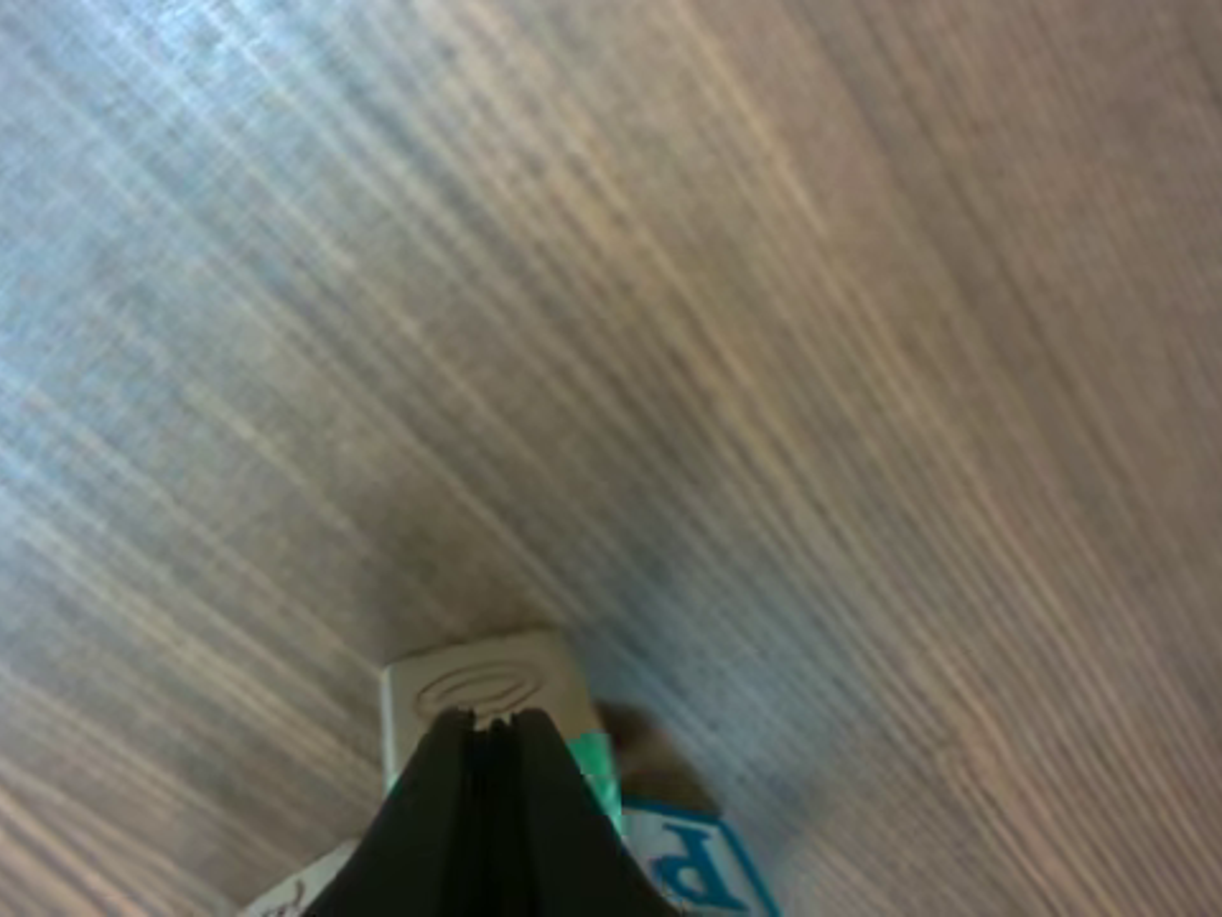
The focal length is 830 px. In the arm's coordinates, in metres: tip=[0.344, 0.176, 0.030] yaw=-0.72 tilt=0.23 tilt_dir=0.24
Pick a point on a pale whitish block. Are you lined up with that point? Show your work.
Pale whitish block: at (495, 676)
Going straight down, the gripper lands at: (459, 599)
Offset right in the image ≈ 0.005 m
Offset up in the image ≈ -0.009 m
Image right, in the arm's axes = (cos(yaw), sin(yaw)) = (cos(-0.72), sin(-0.72)) = (0.752, -0.659)
Image up, in the arm's axes = (-sin(yaw), cos(yaw)) = (0.659, 0.752)
Move = offset right × image right + offset up × image up = 0.005 × (0.752, -0.659) + (-0.009) × (0.659, 0.752) = (-0.002, -0.010) m
New position = tip + move = (0.344, 0.176) + (-0.002, -0.010) = (0.342, 0.166) m
Length of the move = √((-0.002)² + (-0.010)²) = 0.010 m
Lined up (within 0.02 m)? 0.010 < 0.02, so yes
